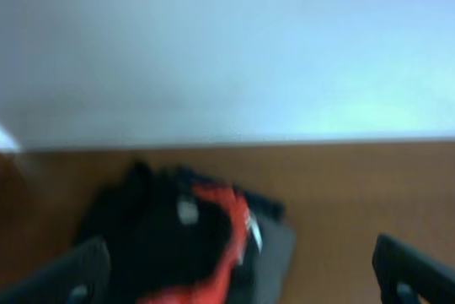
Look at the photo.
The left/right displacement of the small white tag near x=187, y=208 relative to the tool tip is 0.08 metres left.
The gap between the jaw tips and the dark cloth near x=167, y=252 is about 0.27 metres.
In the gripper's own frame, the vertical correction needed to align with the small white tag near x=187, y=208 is 0.16 metres down.
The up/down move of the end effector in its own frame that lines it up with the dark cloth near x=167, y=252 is 0.19 metres down.
